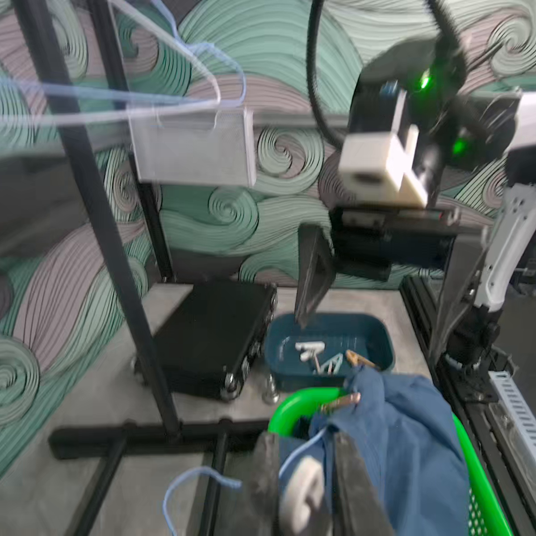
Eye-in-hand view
Width-wise, the black case at 210,337 comes in at 21.7 cm.
By my estimate, the green basket at 484,497 is 34.5 cm from the camera.
Relative to the camera, the black case at 210,337 sits at a depth of 60.5 cm.
